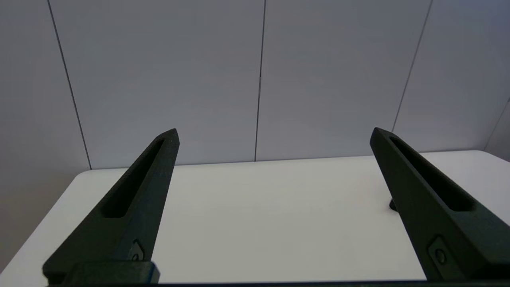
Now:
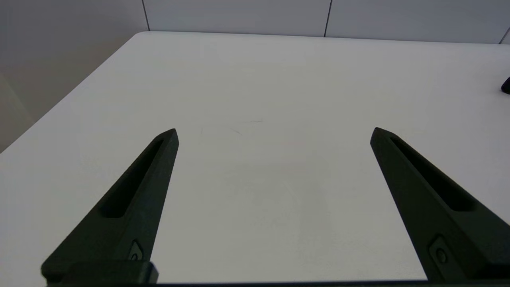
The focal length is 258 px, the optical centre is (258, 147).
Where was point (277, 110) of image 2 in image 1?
[218, 260]
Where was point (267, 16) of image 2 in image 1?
[204, 148]
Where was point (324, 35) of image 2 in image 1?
[254, 159]
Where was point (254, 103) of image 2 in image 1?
[197, 255]
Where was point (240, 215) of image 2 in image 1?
out of view
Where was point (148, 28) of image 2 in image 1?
[90, 167]
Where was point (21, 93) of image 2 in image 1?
out of view
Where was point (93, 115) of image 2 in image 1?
out of view
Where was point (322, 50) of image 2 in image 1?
[254, 176]
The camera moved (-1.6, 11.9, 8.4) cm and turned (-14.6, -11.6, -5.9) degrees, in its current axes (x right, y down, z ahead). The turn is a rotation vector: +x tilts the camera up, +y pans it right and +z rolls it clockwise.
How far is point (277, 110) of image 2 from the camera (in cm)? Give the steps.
Match in image 1: (218, 260)
Lens distortion: small
With the camera's turn undone = (218, 260) rotated by (14.6, 11.6, 5.9) degrees = (264, 185)
Shift in y = 185 - 110 = 75 px
Pixels from centre = 185 - 147 = 38 px
Depth = (focal length · move down - pixels from centre · move ahead) / shift = (258 · 11.9 - 38 · 8.4) / 75 = (3070.2 - 319.2) / 75 = 2751 / 75 = 36.7 cm
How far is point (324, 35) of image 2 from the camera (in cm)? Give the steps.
Match in image 1: (254, 159)
Lens distortion: small
With the camera's turn undone = (254, 159) rotated by (14.6, 11.6, 5.9) degrees = (310, 94)
Shift in y = 94 - 35 = 59 px
Pixels from centre = 94 - 147 = -53 px
Depth = (focal length · move down - pixels from centre · move ahead) / shift = (258 · 11.9 - (-53) · 8.4) / 59 = (3070.2 - (-445.2)) / 59 = 3515.4 / 59 = 59.6 cm
